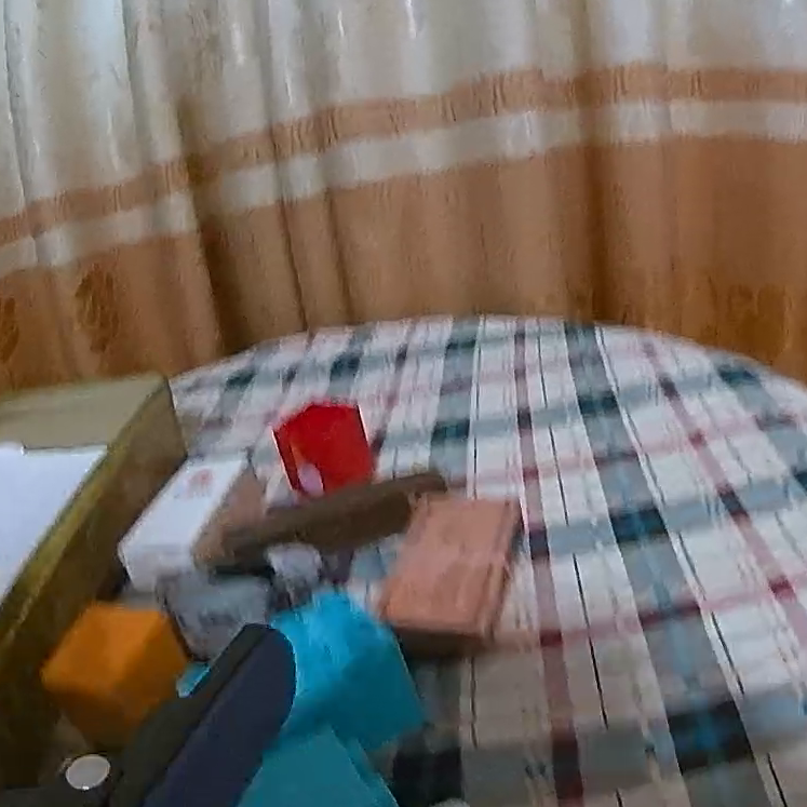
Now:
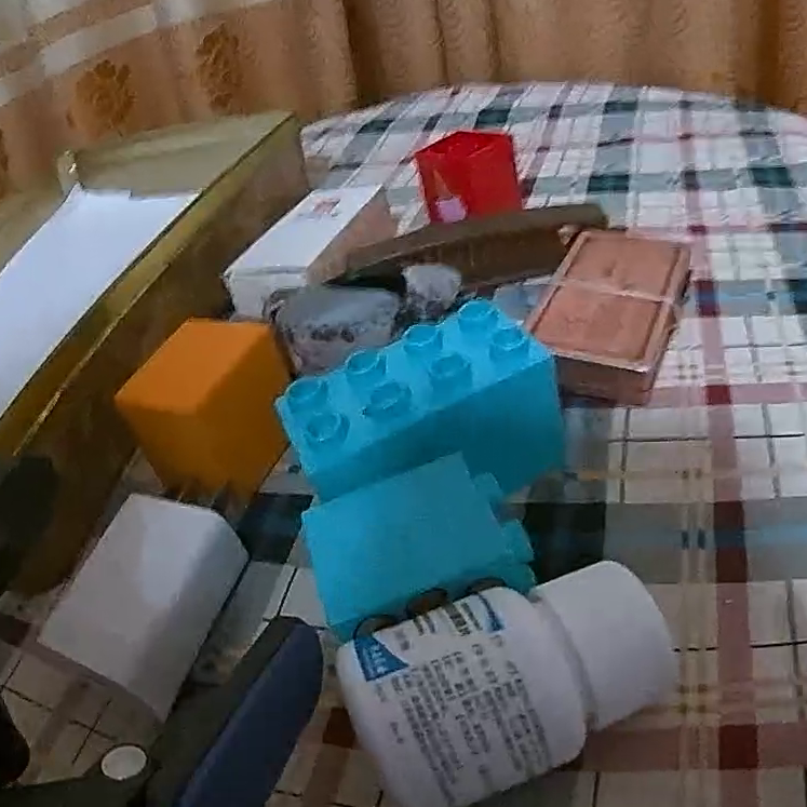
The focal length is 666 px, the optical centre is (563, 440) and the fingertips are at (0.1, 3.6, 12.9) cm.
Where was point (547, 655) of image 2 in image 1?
out of view
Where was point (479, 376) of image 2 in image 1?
[338, 658]
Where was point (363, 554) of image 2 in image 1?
out of view
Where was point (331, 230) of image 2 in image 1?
[207, 507]
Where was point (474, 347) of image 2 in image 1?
[333, 633]
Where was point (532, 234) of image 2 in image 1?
[380, 504]
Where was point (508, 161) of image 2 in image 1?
[357, 432]
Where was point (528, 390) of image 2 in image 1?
[381, 667]
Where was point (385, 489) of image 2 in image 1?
[273, 757]
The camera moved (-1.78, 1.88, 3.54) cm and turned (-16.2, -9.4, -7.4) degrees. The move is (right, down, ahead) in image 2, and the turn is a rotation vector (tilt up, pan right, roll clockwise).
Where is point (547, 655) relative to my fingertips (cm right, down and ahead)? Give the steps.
In image 1: out of view, so can't triangulate
Depth by eye ≈ 10.6 cm
Right of the camera ≈ -0.3 cm
Down from the camera ≈ 3.6 cm
From the fingertips = (right, down, depth) - fingertips = (-0.3, 3.6, 10.6) - (0.1, 3.6, 12.9) = (-0.4, 0.0, -2.3) cm
Between the fingers? yes
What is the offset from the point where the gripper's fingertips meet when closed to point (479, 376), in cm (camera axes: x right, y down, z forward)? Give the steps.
In image 1: (338, 658)
Lens distortion: too large to triangulate
Depth by eye ≈ 15.3 cm
Right of the camera = (x - centre x) * depth / focal length = (479 - 563) * 15.3 / 666 = -1.9 cm
Down from the camera = (y - centre y) * depth / focal length = (376 - 440) * 15.3 / 666 = -1.5 cm
From the fingertips = (right, down, depth) - fingertips = (-1.9, -1.5, 15.3) - (0.1, 3.6, 12.9) = (-2.0, -5.1, 2.4) cm
Between the fingers? no
